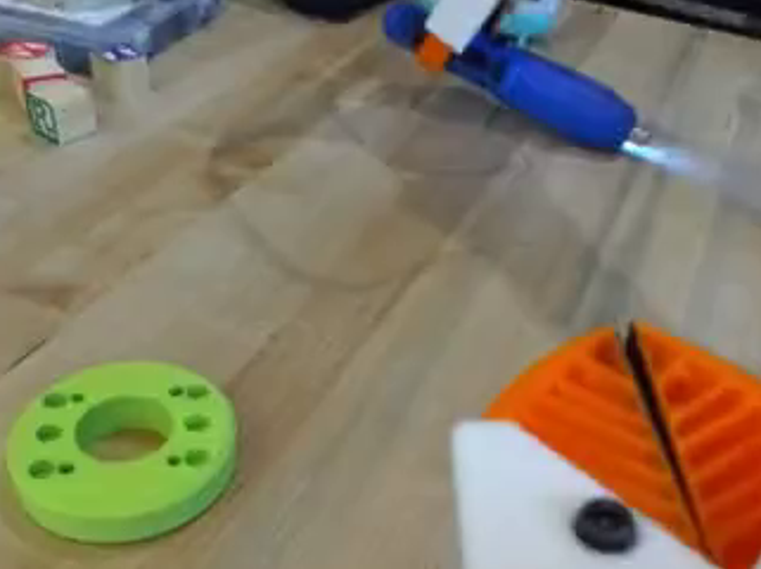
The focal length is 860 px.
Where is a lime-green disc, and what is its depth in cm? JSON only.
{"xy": [96, 499], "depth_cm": 32.4}
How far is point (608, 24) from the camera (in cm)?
88.5
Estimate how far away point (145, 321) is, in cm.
43.9
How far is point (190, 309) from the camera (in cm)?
45.0
